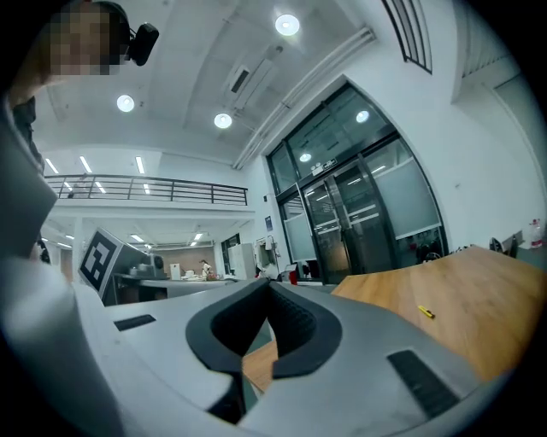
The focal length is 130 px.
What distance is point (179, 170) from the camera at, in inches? Estimated at 141.4 inches.
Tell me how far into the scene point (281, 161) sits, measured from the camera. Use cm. The depth is 398.7 centimetres.
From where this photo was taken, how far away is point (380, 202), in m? 1.864 metres or so.
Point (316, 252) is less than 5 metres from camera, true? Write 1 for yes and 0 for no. 1
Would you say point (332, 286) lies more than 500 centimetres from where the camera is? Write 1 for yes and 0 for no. 0
